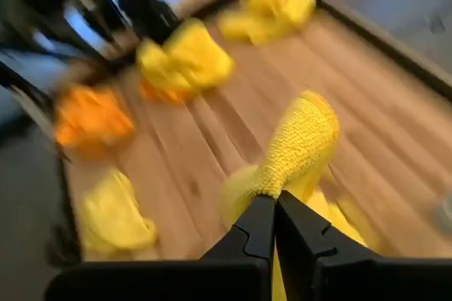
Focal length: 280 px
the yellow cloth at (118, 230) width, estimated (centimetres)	11.6
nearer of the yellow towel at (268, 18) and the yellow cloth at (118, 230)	yellow cloth
